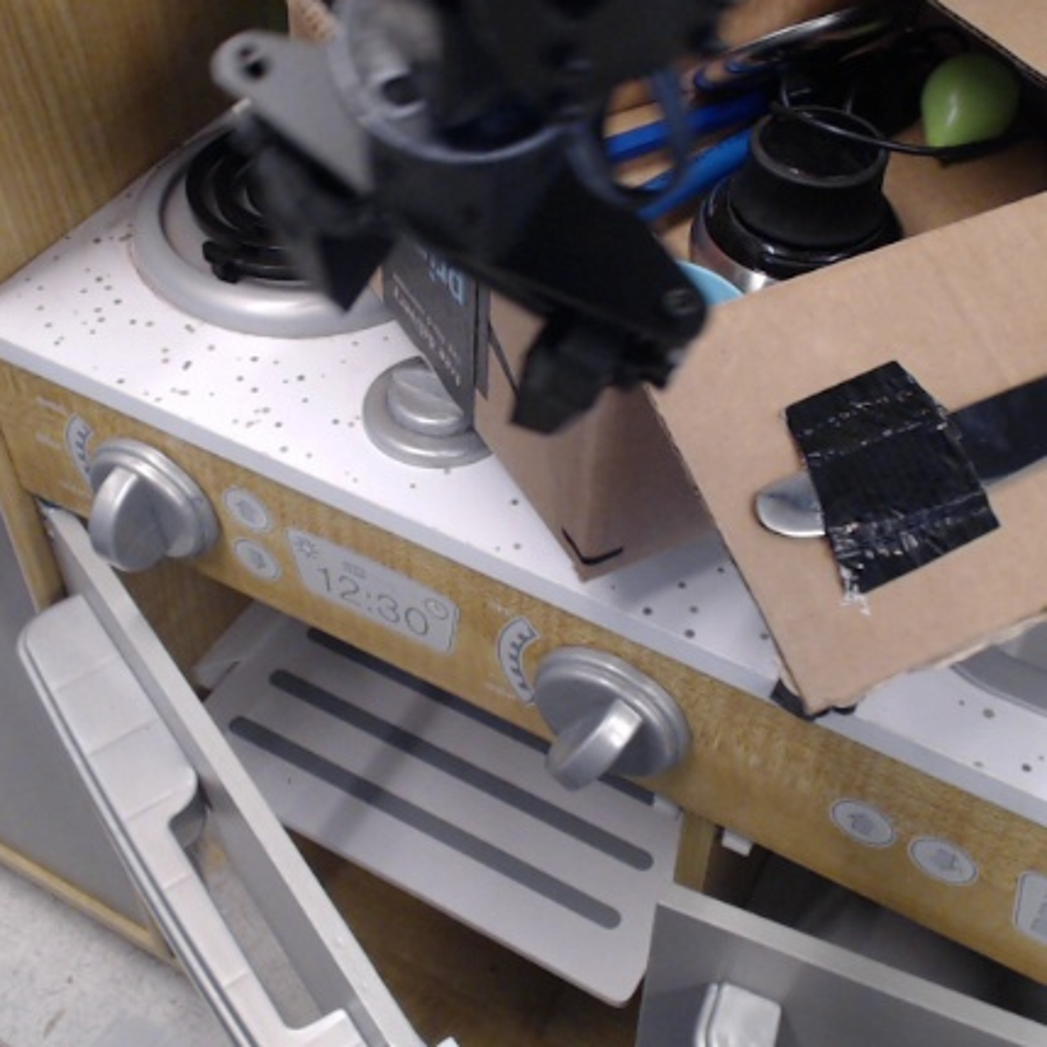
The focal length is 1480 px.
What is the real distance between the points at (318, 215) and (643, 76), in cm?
9.5
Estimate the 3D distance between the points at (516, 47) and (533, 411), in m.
0.13
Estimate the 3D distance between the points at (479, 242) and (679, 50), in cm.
5.8
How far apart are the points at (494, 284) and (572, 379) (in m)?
0.03
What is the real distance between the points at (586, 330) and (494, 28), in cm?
10.0
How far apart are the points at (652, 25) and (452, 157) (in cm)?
3.6
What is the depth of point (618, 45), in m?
0.20
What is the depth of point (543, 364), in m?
0.28
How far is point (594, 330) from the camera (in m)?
0.28
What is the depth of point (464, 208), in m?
0.25
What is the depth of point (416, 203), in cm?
25.9
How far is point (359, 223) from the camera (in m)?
0.32
